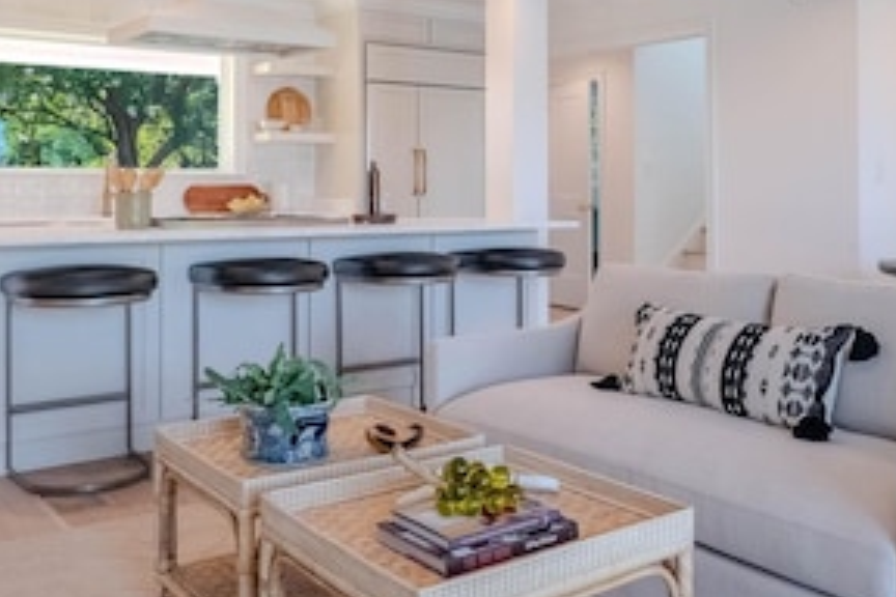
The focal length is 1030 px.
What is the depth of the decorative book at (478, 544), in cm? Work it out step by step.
Opposite edges: (389, 546), (578, 533)
Actual size ~ 33.7 cm
Size in pixels = sqrt((578 - 389)**2 + (546 - 533)**2) = 189 px
Depth = focal length * actual size / size in pixels = 1030 * 33.7 / 189 = 183.7 cm
